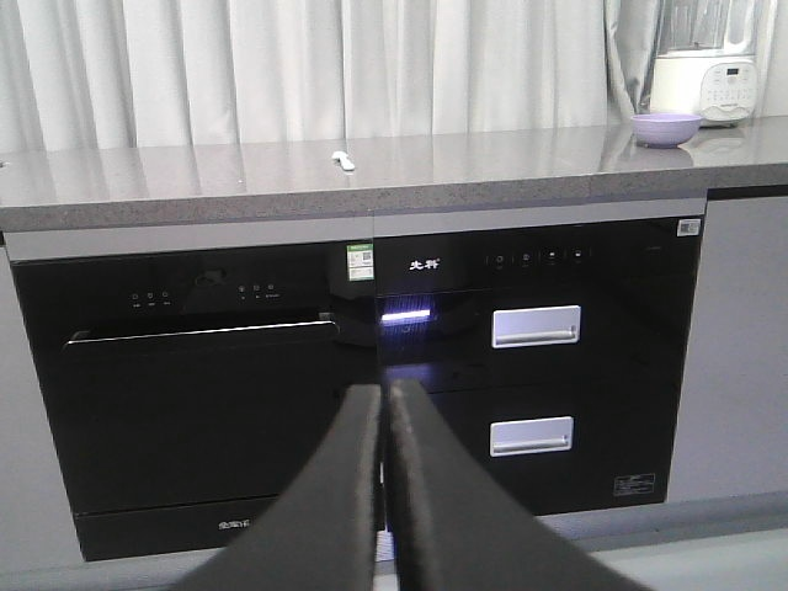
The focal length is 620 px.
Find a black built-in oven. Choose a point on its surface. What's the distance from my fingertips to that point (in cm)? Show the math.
Where the fingertips would meet: at (381, 426), depth ≈ 12.0 cm
Black built-in oven: at (539, 335), depth ≈ 114.5 cm
Ahead = object depth - fingertip depth = 114.5 - 12.0 = 102.5 cm
Right of the fingertips ≈ 29.4 cm
Down from the fingertips ≈ 8.7 cm
Distance = sqrt(ahead^2 + right^2 + down^2) = sqrt(102.5^2 + 29.4^2 + 8.7^2) = 107.0 cm
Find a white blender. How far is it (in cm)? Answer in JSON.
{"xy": [704, 74], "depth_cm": 142.4}
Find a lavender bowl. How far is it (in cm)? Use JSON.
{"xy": [658, 129], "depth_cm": 121.0}
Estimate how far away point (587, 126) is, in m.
1.652
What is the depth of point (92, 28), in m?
1.485
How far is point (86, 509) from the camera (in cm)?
116.0
